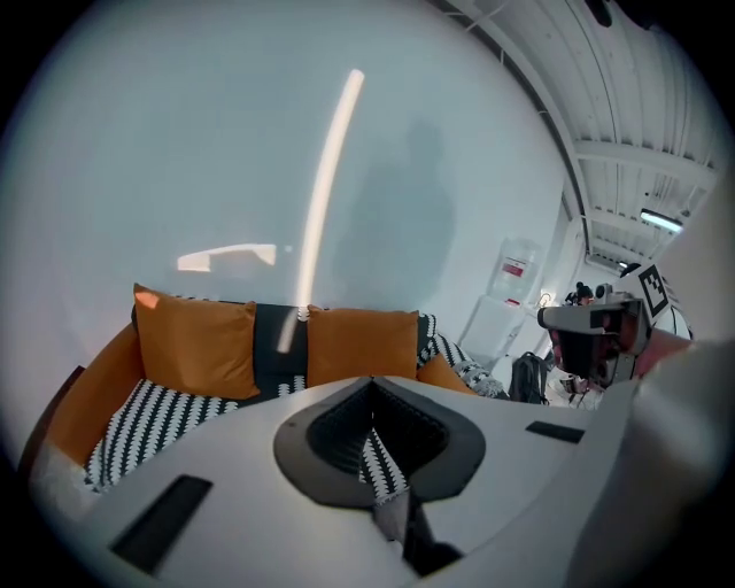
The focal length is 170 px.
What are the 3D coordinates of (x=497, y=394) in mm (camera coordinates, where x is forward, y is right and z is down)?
(590, 581, 440)

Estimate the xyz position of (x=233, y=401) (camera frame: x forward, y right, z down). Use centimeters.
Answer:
(49.5, -49.4, 40.1)

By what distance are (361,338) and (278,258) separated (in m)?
0.46

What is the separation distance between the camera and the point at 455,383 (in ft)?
2.32

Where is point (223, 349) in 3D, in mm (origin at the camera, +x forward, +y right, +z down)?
(462, -468, 182)

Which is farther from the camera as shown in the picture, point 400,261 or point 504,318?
point 504,318

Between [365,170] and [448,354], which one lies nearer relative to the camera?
[365,170]

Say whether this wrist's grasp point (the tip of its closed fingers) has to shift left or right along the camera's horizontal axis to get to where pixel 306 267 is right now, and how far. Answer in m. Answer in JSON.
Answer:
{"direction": "left", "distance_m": 0.254}

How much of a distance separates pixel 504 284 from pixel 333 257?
1.15m

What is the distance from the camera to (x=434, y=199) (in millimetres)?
756

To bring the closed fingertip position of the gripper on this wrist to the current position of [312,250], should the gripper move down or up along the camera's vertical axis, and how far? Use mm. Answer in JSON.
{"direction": "up", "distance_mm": 231}

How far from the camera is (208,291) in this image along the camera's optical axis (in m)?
0.57

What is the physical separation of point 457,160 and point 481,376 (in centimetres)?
109.4

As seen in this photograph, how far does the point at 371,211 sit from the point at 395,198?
130mm

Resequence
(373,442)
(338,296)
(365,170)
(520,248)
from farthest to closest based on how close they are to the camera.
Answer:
(520,248) → (338,296) → (365,170) → (373,442)

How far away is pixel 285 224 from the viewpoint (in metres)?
0.60

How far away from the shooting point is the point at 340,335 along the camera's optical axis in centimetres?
66.6

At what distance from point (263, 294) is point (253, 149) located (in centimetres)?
56.4

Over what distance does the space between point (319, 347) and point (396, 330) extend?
339mm

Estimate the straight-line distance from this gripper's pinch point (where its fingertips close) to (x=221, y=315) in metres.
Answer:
0.58

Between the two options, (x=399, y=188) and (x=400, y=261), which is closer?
(x=399, y=188)

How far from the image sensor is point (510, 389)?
0.89 meters

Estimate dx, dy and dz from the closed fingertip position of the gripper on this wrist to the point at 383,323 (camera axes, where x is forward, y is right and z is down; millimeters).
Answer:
(629, 67, 71)

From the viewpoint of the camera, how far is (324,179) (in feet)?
1.90

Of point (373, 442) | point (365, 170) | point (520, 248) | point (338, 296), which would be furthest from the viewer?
point (520, 248)

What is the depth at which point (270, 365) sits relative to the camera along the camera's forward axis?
666mm

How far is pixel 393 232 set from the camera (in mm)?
759
